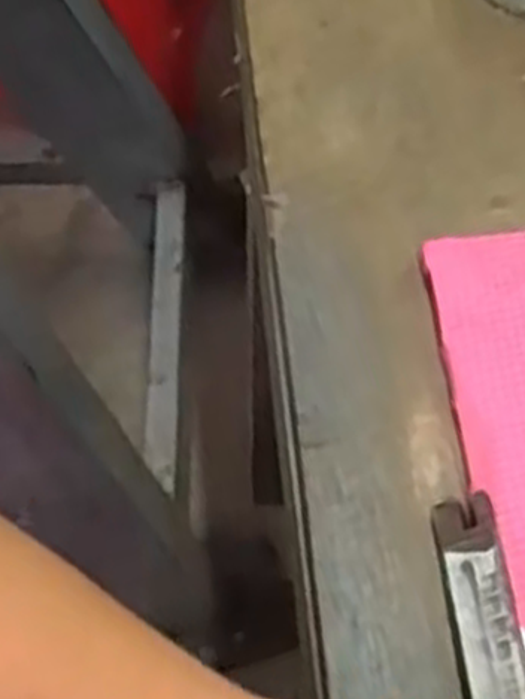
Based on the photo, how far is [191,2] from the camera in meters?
1.138

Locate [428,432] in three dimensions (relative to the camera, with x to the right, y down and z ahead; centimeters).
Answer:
(6.1, 3.0, 42.4)

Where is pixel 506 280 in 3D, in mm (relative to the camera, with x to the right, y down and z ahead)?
(94, -26, 434)

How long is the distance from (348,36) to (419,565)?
9.21 inches

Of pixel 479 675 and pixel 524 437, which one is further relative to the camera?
pixel 524 437

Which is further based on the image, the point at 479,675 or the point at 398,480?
the point at 398,480

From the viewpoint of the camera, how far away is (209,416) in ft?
3.496

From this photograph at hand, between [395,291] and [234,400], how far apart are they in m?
0.625

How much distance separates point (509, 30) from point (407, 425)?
7.70 inches

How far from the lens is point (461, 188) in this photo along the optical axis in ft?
1.525

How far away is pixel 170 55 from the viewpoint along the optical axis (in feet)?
3.853

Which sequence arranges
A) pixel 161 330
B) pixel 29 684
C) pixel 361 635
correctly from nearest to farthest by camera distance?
1. pixel 29 684
2. pixel 361 635
3. pixel 161 330

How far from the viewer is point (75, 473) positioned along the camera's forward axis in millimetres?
764

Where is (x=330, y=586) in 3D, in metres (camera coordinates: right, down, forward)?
(0.024, 0.080, 0.404)

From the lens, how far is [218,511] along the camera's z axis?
108.6 centimetres

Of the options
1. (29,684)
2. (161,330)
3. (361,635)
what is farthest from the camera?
(161,330)

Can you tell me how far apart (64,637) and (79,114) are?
2.239 ft

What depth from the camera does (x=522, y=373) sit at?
42.2cm

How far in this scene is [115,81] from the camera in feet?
3.034

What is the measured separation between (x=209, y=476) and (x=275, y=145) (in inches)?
25.33

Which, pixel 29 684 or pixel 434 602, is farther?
pixel 434 602

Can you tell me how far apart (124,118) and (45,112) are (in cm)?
6.6

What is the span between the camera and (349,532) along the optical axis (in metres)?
0.410
